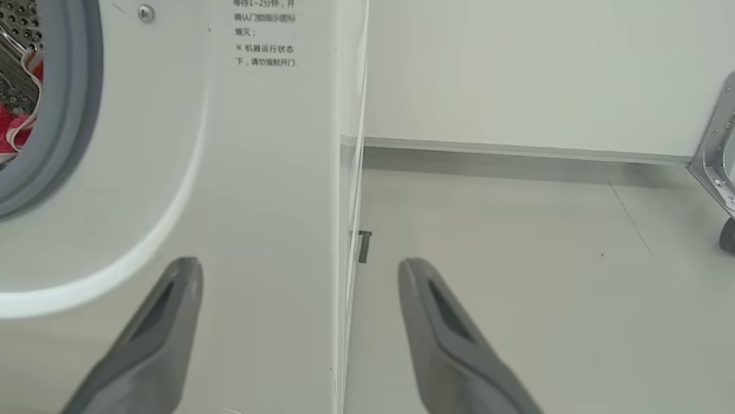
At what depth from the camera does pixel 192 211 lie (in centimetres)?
26.8

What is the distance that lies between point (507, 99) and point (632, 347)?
40.9 cm

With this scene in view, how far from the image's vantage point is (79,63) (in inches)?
9.25

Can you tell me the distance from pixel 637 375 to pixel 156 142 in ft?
1.957

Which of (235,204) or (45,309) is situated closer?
(235,204)

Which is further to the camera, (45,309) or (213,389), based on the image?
(213,389)

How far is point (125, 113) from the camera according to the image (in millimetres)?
254

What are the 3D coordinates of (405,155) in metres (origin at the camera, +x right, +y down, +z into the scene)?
(0.071, -0.100, 1.011)

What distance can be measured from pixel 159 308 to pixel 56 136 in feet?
0.756

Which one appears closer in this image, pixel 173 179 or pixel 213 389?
pixel 173 179

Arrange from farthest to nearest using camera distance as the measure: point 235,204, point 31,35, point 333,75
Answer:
point 31,35
point 235,204
point 333,75

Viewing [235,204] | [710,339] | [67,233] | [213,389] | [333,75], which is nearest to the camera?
[333,75]

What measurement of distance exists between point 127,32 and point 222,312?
176mm

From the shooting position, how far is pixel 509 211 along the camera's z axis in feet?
2.864

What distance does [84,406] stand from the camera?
0.061 m

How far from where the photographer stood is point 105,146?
0.871 ft

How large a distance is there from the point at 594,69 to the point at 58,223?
780 mm

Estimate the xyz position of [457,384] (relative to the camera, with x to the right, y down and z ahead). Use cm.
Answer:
(1.3, 2.6, 7.8)

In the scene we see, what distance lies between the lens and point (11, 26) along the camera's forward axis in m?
0.544

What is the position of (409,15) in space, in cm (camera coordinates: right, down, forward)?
(6.1, -28.4, 78.1)

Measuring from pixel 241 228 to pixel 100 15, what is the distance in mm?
127

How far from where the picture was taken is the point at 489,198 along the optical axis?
2.971ft

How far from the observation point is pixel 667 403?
1.944ft
